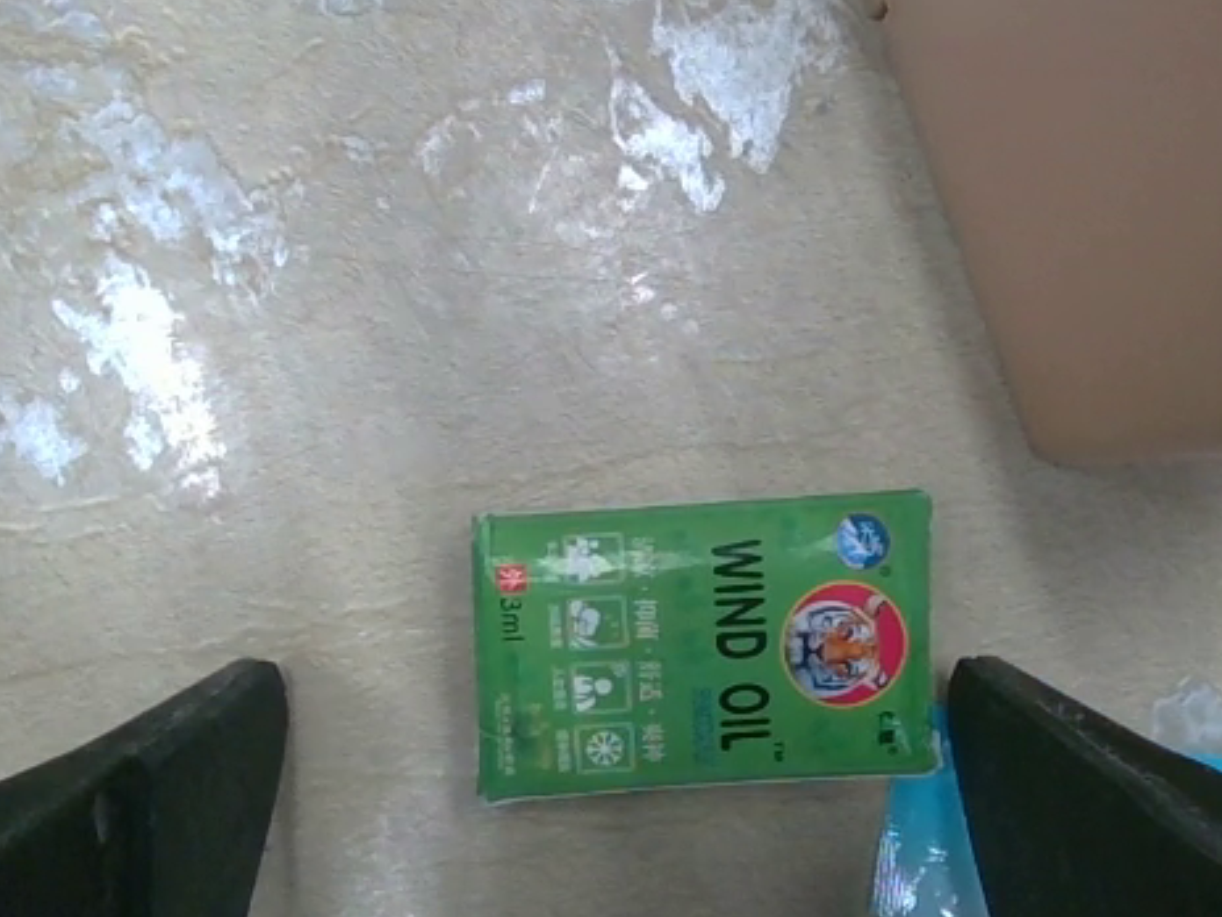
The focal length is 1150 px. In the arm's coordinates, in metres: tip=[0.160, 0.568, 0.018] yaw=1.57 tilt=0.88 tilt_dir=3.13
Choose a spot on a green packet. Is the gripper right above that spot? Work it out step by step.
Green packet: pixel (701, 633)
Going straight down, the gripper lands at: (614, 678)
Offset right in the image ≈ 0.011 m
Offset up in the image ≈ 0.007 m
Image right, in the arm's axes = (cos(yaw), sin(yaw)) = (cos(1.57), sin(1.57)) = (0.001, 1.000)
Image up, in the arm's axes = (-sin(yaw), cos(yaw)) = (-1.000, 0.001)
Move = offset right · image right + offset up · image up = 0.011 · (0.001, 1.000) + 0.007 · (-1.000, 0.001) = (-0.007, 0.011) m
Goal = tip + move = (0.160, 0.568) + (-0.007, 0.011) = (0.153, 0.579) m
Length of the move = √((-0.007)² + 0.011²) = 0.013 m
Lined up (within 0.02 m)? 0.013 < 0.02, so yes
